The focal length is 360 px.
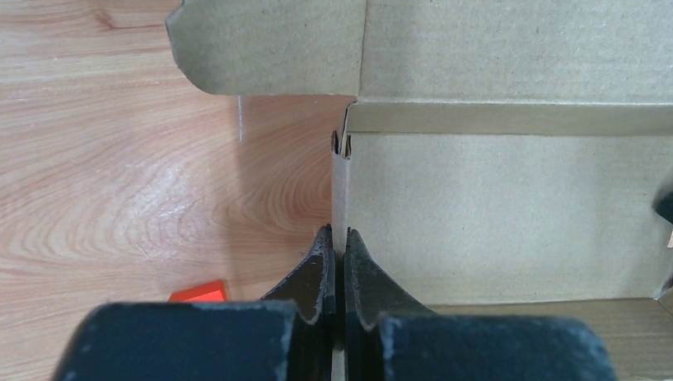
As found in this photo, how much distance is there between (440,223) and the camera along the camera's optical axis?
0.17 m

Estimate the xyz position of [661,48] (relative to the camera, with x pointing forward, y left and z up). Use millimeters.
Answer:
(116, -109, 48)

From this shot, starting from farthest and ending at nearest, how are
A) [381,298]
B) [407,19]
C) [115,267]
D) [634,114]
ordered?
[115,267]
[634,114]
[407,19]
[381,298]

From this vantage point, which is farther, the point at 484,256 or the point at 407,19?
the point at 484,256

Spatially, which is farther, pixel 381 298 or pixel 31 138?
pixel 31 138

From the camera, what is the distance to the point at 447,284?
17.9cm

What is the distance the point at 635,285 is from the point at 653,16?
14.7cm

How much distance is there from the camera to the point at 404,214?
16.7 centimetres

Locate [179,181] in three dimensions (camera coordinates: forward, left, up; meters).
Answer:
(0.166, 0.073, 0.004)

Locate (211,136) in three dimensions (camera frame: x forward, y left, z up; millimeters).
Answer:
(168, 59, 25)

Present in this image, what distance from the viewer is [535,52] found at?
0.11 meters

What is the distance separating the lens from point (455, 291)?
181 mm

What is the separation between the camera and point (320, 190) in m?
0.19

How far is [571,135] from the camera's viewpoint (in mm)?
165

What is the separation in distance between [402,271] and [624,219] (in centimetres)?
12.0

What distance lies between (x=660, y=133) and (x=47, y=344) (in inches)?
11.72

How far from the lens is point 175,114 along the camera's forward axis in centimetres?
16.3

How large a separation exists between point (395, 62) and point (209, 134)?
0.323ft

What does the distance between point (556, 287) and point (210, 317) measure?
0.671 ft

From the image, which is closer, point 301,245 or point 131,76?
point 131,76

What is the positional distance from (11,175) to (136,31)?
3.09 inches

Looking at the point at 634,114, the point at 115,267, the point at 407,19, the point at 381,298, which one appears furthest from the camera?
the point at 115,267

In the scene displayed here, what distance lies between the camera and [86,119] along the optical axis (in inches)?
6.04
